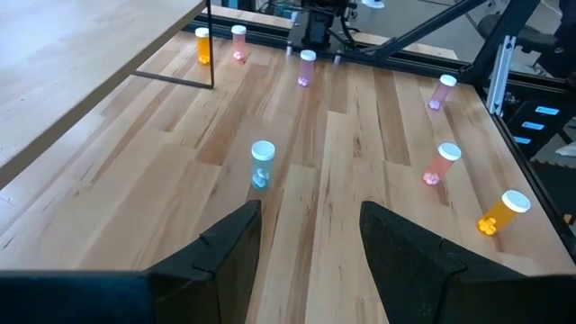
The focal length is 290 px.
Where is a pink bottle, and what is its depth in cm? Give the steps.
Pixel: (448, 154)
Endpoints: (424, 182), (454, 145)
Size in pixels = sqrt((454 - 424)**2 + (182 - 145)**2) = 48 px
Physical size ~ 6.6 cm
Distance from the camera = focal length * physical size / size in pixels = 290 * 6.6 / 48 = 39.9 cm
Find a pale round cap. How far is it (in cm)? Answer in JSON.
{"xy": [517, 202], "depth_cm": 32.3}
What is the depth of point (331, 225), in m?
0.345
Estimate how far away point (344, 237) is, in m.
0.337
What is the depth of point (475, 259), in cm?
6.5
